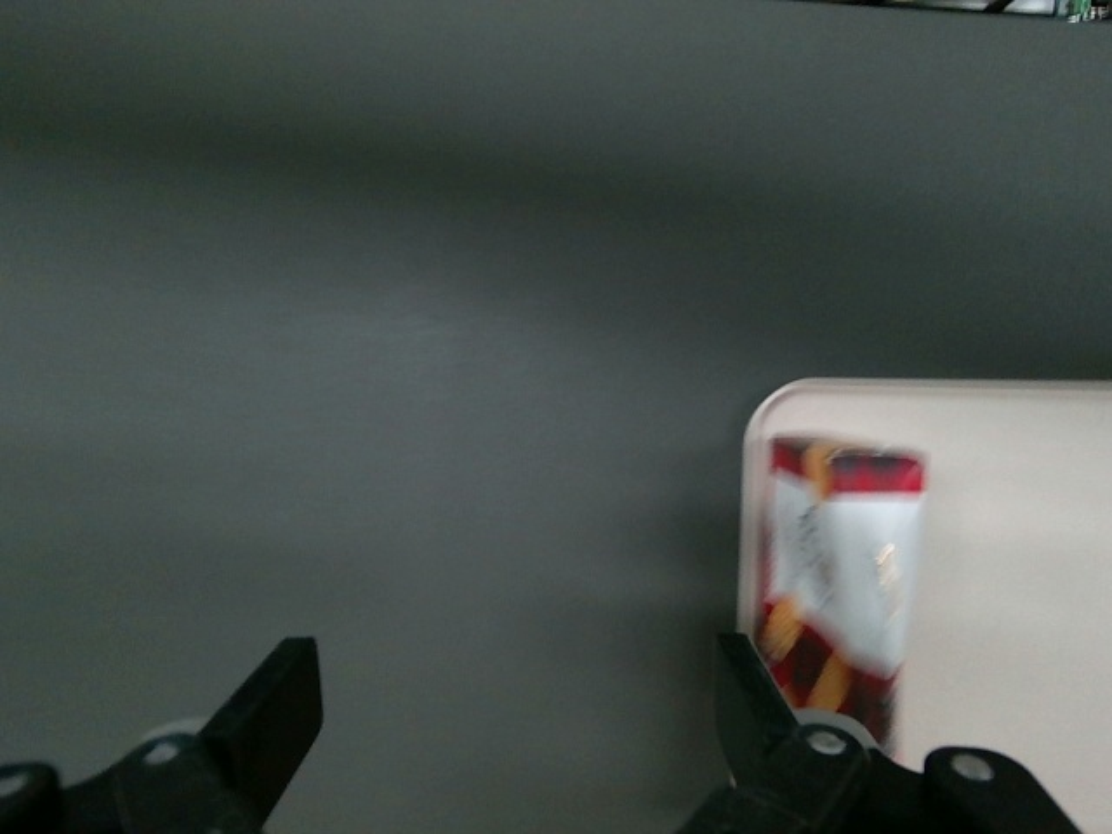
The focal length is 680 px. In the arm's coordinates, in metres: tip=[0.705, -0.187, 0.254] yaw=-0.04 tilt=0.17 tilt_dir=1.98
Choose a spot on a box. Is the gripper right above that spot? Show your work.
Box: pixel (838, 582)
Spot straight below the gripper: (568, 506)
Gap right in the image ≈ 0.130 m
Gap up in the image ≈ -0.023 m
Image right, in the arm's axes = (cos(yaw), sin(yaw)) = (cos(-0.04), sin(-0.04)) = (0.999, -0.040)
Image up, in the arm's axes = (-sin(yaw), cos(yaw)) = (0.040, 0.999)
Move = gap right · image right + gap up · image up = 0.130 · (0.999, -0.040) + (-0.023) · (0.040, 0.999) = (0.129, -0.028) m
Target = tip + move = (0.705, -0.187) + (0.129, -0.028) = (0.834, -0.215) m
Distance to move = √(0.129² + (-0.028)²) = 0.132 m
Lined up (within 0.02 m)? 0.132 ≥ 0.02, so no
